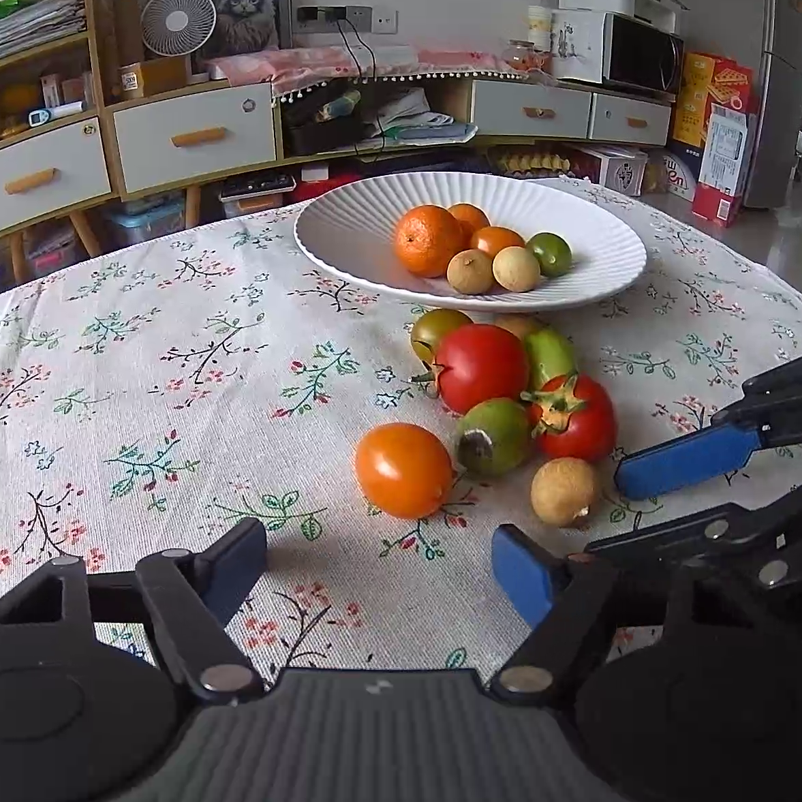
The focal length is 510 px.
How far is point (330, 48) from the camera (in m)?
1.015
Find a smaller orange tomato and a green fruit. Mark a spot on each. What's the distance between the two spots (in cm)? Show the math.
Smaller orange tomato: pixel (402, 465), depth ≈ 15.9 cm
Green fruit: pixel (493, 431), depth ≈ 17.6 cm
Difference in the image plane ≈ 3.5 cm
Depth difference = 17.6 − 15.9 = 1.7 cm
Straight-line distance = √(difference in the image plane² + depth difference²) = √(3.5² + 1.7²) = 3.9 cm
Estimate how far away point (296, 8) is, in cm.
104.5
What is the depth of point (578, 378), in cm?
18.1
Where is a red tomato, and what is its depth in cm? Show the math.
Location: (482, 361)
Opposite edges: (436, 377), (525, 353)
Size in pixels = √((525 − 436)² + (377 − 353)²) = 92 px
Real size ≈ 3.9 cm
Distance from the camera = focal length × real size / size in pixels = 510 × 3.9 / 92 = 21.6 cm
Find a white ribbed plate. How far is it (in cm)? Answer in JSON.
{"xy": [345, 229], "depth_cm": 30.6}
